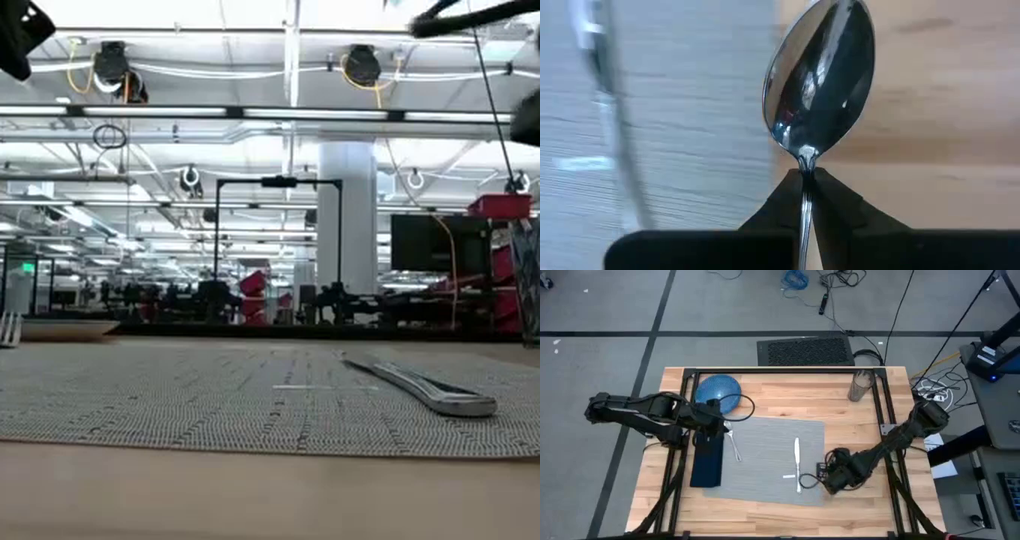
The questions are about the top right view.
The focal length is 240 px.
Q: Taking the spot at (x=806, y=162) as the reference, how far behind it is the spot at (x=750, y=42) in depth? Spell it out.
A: Three centimetres
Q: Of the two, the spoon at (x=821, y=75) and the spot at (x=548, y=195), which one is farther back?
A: The spot at (x=548, y=195)
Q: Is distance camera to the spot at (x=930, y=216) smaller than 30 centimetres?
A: Yes
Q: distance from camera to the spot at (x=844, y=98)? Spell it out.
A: Ten centimetres
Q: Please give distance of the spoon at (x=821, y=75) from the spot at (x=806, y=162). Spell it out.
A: Four centimetres
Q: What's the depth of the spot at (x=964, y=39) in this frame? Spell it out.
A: Eleven centimetres
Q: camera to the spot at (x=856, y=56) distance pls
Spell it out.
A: Ten centimetres
